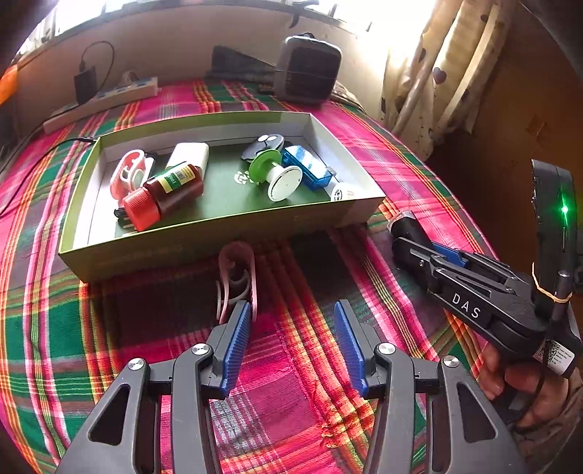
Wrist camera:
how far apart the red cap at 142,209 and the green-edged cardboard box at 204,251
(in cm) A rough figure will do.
5
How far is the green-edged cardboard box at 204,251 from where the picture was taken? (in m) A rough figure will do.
0.13
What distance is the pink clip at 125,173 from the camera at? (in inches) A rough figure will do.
5
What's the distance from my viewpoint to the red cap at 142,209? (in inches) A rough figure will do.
5
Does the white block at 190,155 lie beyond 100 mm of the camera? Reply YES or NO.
YES
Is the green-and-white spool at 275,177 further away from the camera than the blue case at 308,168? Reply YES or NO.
NO
